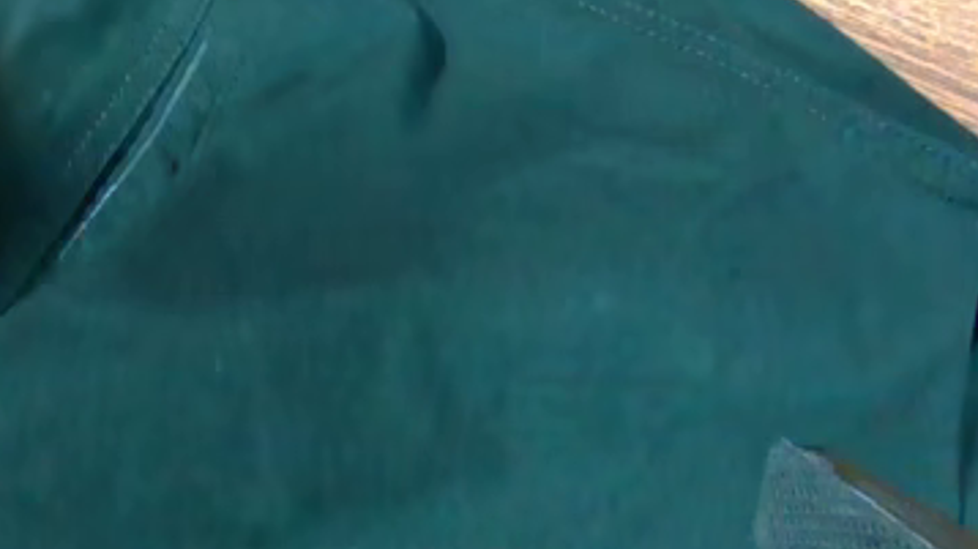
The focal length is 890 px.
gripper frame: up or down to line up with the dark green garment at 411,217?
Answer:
Down
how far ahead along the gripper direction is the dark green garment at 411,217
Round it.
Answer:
Around 0.16 m
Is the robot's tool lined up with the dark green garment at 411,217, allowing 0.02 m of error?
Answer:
No
